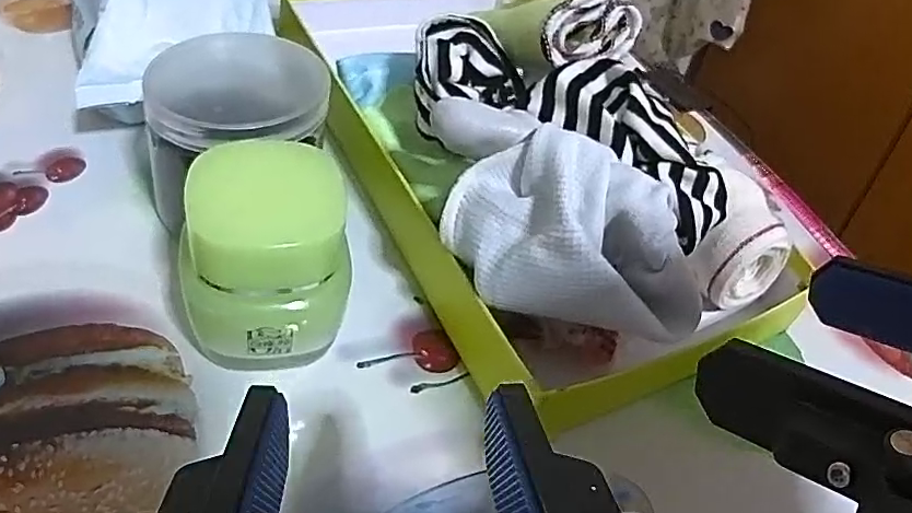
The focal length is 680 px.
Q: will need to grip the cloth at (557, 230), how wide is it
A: About 7.2 centimeters, judging by the image.
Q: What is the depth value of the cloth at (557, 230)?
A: Somewhere near 19.1 centimeters.
